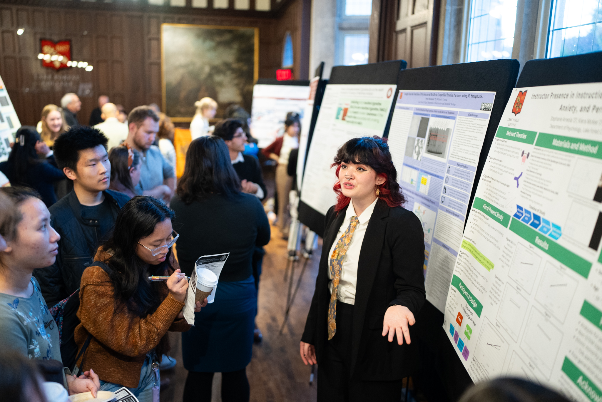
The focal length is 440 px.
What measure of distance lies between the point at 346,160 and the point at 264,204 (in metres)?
4.78

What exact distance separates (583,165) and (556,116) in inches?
7.9

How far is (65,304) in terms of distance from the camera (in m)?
1.66

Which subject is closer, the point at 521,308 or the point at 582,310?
the point at 582,310

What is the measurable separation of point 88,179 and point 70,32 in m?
11.1

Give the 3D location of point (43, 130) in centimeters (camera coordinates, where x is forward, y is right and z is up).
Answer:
(502, -295, 81)

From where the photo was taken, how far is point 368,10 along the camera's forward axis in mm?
7301

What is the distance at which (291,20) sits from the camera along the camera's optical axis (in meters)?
9.95

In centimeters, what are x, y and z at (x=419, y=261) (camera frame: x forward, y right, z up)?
(165, 44, -23)

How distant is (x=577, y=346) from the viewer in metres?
0.84

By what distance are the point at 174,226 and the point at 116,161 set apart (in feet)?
3.10

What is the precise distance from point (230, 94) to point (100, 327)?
11.6 meters

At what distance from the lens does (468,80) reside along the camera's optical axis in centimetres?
168

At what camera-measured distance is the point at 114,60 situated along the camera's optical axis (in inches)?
459

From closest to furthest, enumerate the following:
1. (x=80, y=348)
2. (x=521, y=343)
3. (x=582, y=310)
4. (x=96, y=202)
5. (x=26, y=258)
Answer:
(x=582, y=310) < (x=521, y=343) < (x=26, y=258) < (x=80, y=348) < (x=96, y=202)

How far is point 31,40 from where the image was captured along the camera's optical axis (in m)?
11.0

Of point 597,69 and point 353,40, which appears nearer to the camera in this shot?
point 597,69

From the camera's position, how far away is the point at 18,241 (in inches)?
52.8

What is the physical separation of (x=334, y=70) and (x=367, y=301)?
1985mm

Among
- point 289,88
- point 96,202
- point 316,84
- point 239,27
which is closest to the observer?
point 96,202

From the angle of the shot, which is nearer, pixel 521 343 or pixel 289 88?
pixel 521 343

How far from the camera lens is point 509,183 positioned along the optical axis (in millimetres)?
1231

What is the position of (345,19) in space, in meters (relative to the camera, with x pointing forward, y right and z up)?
(7.66, 0.77, 3.18)
